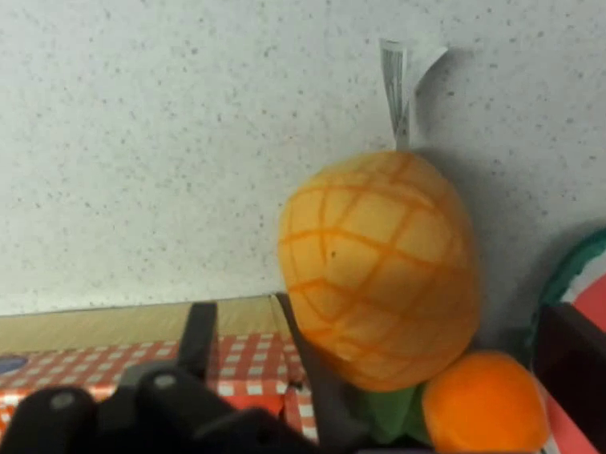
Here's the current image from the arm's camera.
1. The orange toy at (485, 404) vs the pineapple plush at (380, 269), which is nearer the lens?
The pineapple plush.
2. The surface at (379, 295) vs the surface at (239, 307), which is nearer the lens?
The surface at (379, 295).
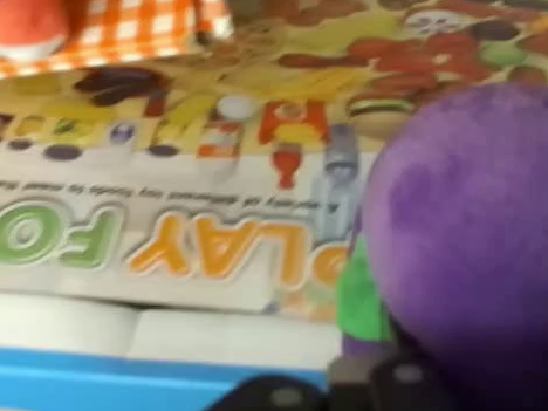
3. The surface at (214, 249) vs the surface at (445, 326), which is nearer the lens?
The surface at (445, 326).
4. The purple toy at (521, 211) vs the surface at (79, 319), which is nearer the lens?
The purple toy at (521, 211).
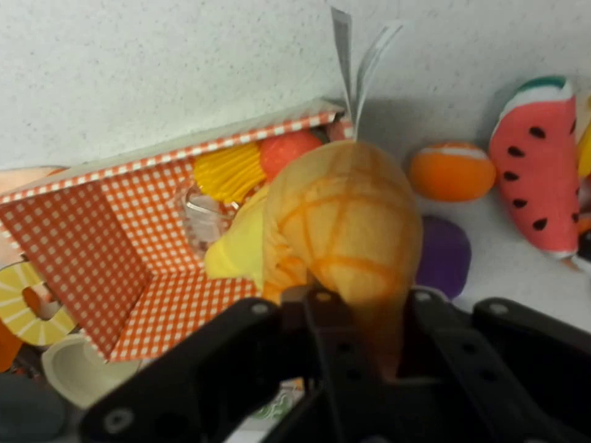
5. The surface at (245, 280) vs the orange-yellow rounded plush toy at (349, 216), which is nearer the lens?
The orange-yellow rounded plush toy at (349, 216).
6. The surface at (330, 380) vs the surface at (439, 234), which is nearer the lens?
The surface at (330, 380).
